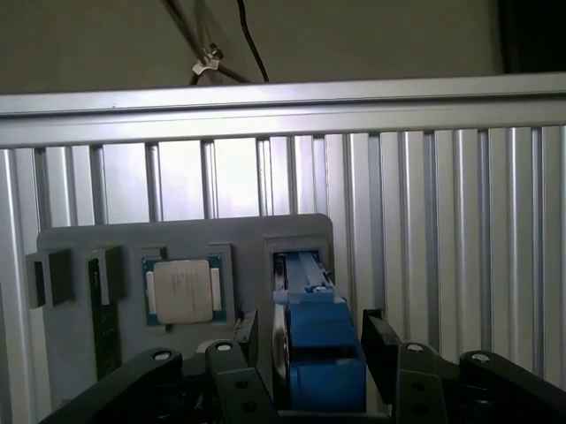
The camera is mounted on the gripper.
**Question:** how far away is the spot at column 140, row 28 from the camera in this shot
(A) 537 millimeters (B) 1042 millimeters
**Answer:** B

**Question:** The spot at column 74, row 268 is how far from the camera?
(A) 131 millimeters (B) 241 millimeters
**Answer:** B

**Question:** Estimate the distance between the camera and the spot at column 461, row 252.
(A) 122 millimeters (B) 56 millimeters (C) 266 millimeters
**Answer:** C

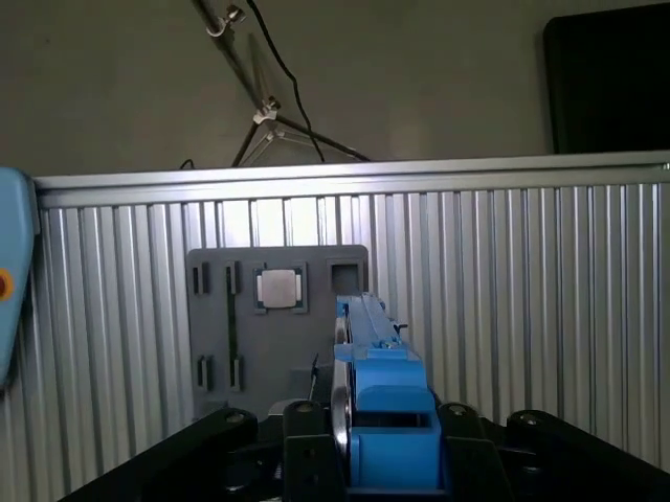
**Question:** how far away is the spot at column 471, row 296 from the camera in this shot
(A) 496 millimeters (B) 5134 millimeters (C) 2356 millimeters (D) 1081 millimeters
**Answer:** A

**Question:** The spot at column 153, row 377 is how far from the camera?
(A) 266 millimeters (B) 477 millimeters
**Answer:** B

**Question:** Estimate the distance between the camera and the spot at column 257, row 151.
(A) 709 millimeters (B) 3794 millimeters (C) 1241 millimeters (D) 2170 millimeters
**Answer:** C

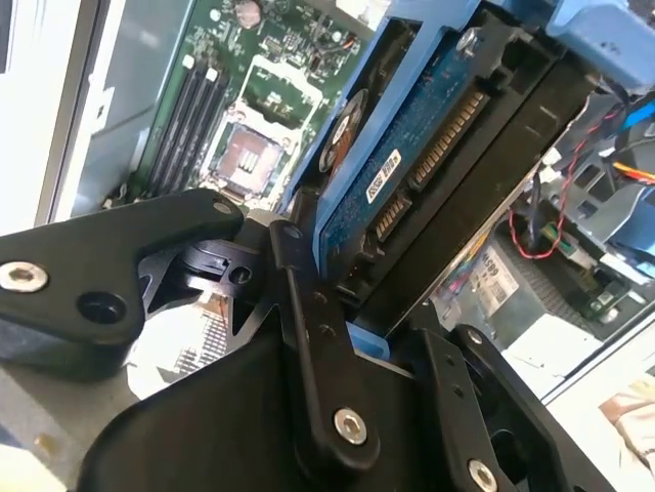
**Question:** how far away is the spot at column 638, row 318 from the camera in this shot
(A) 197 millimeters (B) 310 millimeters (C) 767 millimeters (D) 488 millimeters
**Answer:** B

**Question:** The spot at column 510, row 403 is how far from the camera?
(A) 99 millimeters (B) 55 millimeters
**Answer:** A

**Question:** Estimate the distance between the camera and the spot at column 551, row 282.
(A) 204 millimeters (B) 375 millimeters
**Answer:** B

